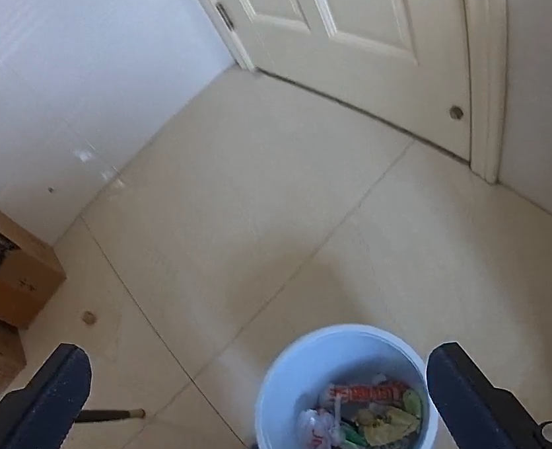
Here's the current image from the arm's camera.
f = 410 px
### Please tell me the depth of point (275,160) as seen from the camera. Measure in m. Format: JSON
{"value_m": 1.152}

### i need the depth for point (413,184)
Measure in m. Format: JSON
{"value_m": 0.957}

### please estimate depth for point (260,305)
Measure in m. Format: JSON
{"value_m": 0.936}

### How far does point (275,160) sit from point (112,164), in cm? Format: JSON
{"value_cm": 61.8}

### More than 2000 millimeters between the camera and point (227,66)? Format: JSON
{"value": false}

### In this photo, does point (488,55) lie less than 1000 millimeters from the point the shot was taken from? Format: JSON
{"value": true}

